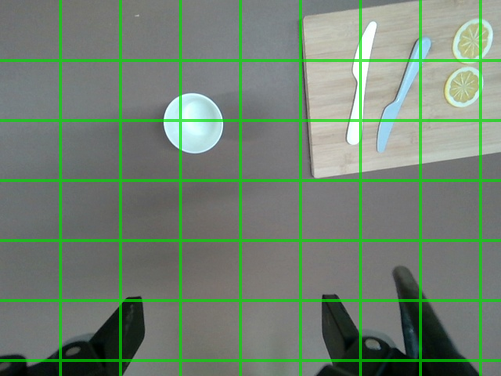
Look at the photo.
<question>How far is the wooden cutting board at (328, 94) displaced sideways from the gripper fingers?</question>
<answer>Right 12.7 centimeters.</answer>
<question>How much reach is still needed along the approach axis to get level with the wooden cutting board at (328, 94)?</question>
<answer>Roughly 30.5 centimeters.</answer>
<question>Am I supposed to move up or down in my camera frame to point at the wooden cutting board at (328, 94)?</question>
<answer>Up.</answer>
